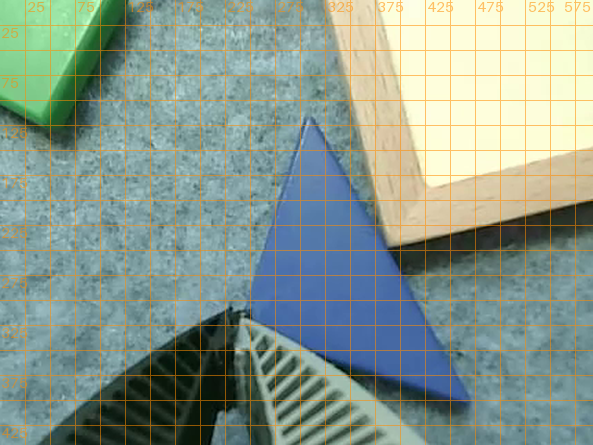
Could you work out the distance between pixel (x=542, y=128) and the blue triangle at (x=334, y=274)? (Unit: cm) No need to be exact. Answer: 5
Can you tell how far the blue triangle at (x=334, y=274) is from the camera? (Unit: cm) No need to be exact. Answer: 13
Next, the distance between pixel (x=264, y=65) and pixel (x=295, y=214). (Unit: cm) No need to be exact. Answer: 4
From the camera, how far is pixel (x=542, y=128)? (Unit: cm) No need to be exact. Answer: 13
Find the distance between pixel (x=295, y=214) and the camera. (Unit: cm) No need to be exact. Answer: 13
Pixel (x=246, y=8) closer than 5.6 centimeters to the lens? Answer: Nope.
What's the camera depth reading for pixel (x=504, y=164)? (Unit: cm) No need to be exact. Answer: 13
